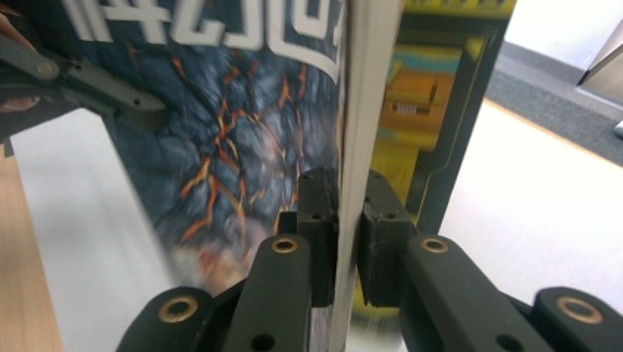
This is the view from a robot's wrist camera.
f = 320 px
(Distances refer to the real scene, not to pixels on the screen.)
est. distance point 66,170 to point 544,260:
52.7cm.
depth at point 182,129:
17.7cm.
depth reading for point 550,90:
152.5cm.
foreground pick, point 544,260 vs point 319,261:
Point 319,261.
